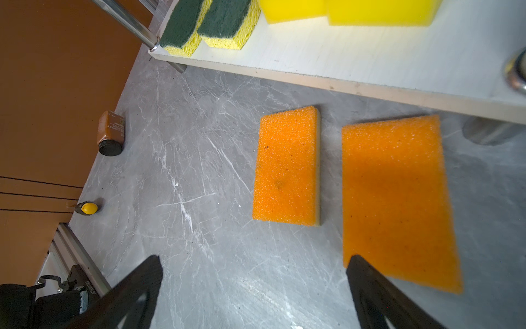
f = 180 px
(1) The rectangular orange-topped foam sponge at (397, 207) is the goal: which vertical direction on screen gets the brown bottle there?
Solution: down
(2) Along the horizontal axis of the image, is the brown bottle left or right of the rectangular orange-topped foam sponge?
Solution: left
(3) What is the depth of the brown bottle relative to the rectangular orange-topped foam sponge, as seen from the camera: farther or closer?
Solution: farther
